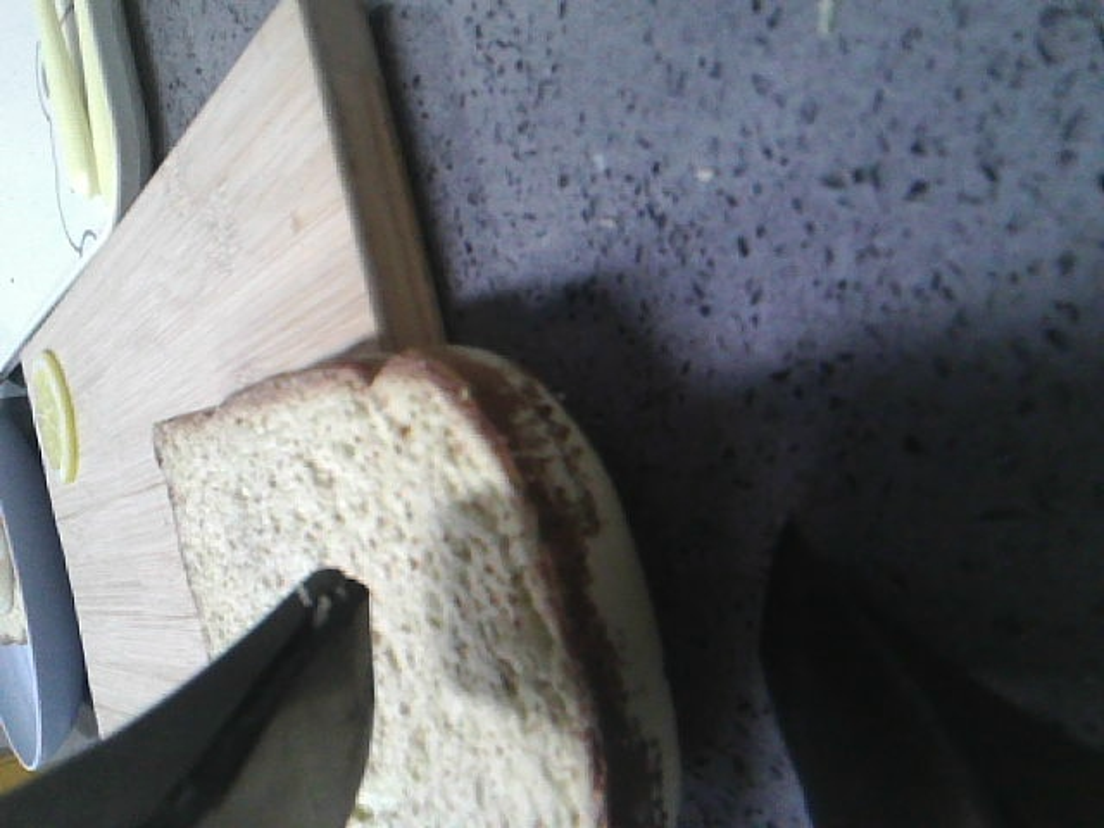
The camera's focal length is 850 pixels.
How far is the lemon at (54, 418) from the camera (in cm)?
35.7
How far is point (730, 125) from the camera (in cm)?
12.3
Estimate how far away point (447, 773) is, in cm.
13.9
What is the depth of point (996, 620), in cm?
10.5
